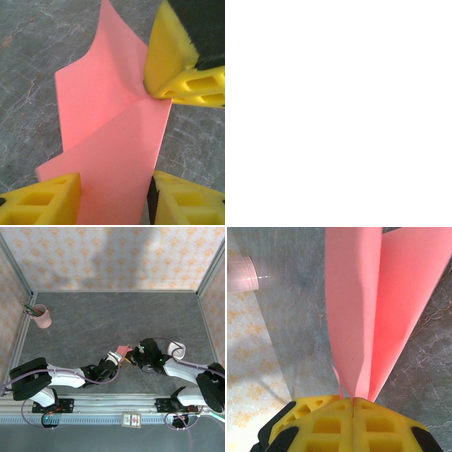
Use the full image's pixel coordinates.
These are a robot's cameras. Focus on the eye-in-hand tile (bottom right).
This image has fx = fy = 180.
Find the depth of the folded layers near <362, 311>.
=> 11.0 cm
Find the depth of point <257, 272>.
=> 49.9 cm
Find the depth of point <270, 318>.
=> 53.8 cm
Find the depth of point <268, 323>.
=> 58.5 cm
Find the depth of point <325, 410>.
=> 7.6 cm
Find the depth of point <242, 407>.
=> 64.0 cm
